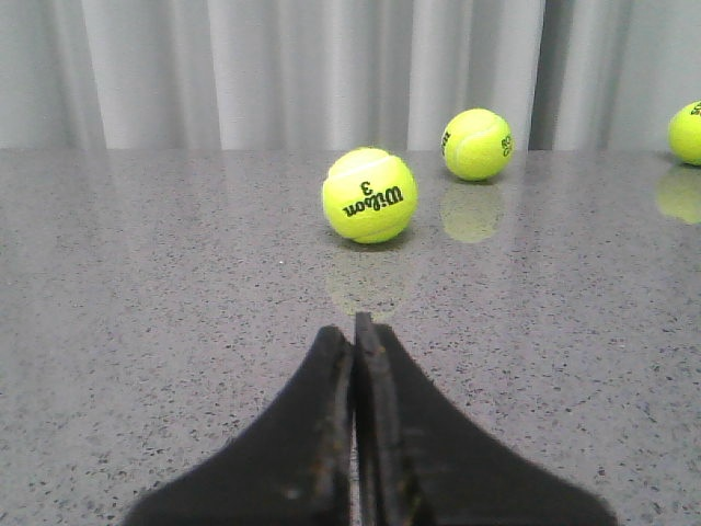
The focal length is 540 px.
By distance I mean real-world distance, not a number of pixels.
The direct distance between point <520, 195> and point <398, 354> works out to 42.2 cm.
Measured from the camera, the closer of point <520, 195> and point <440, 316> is point <440, 316>.
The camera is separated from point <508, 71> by 60.6 cm.
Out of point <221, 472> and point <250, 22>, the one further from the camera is point <250, 22>.
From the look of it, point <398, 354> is 9.7 cm from the camera.
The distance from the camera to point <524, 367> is 25.4 cm.
